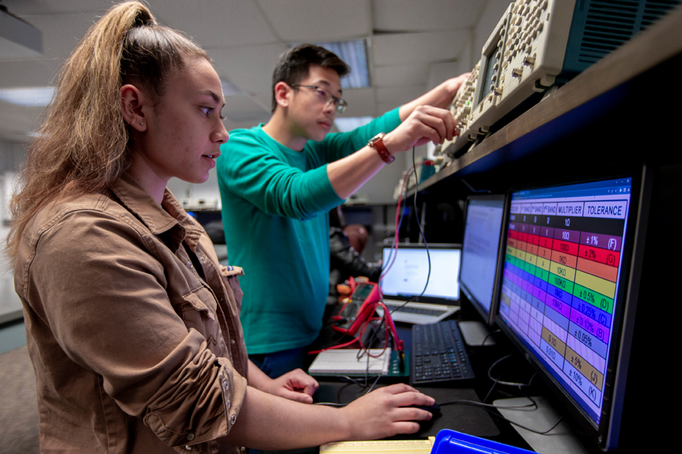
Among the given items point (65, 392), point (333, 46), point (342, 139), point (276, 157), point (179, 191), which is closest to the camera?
point (65, 392)

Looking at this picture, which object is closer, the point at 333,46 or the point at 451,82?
the point at 451,82

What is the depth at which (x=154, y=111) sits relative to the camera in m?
0.62

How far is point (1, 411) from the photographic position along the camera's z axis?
1176 millimetres

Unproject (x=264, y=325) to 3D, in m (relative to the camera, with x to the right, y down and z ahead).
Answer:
(-0.27, 0.35, 1.14)

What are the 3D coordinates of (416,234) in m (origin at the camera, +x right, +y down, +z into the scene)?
(0.47, 0.05, 2.00)

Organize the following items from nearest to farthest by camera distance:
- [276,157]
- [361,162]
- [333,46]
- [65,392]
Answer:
[65,392] < [361,162] < [276,157] < [333,46]

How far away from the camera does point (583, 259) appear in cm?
52

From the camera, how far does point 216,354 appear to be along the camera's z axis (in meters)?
0.68

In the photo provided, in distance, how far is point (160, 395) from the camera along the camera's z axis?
48 centimetres

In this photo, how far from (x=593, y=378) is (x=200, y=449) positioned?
2.11ft

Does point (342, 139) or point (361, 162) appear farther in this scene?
point (342, 139)

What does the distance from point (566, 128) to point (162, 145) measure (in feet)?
2.34

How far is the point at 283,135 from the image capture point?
130 centimetres

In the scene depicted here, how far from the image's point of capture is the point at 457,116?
90cm

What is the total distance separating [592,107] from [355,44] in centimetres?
301

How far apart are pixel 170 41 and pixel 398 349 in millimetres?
958

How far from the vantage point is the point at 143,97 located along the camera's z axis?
2.02 feet

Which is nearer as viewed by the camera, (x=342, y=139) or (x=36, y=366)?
(x=36, y=366)

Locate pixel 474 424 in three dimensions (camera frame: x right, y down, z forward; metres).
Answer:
(0.28, 0.41, 0.66)

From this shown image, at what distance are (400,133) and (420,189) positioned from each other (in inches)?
27.9

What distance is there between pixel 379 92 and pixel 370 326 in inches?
145

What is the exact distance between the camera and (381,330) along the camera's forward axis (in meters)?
1.18
